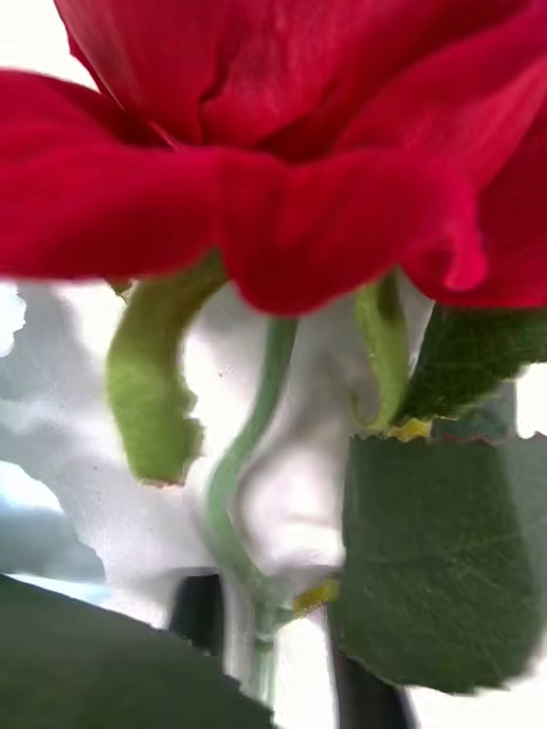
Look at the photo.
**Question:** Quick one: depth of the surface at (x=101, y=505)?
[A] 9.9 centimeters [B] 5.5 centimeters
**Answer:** A

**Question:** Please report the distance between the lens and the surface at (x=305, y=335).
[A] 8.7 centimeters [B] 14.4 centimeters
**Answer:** A

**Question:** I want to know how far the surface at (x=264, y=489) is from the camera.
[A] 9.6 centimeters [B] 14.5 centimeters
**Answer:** A

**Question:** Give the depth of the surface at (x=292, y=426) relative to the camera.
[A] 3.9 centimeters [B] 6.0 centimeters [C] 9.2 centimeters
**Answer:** C

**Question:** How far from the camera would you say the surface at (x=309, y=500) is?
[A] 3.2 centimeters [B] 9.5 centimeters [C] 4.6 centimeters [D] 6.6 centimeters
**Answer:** B

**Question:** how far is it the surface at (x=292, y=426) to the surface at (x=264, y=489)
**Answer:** 1.6 centimeters

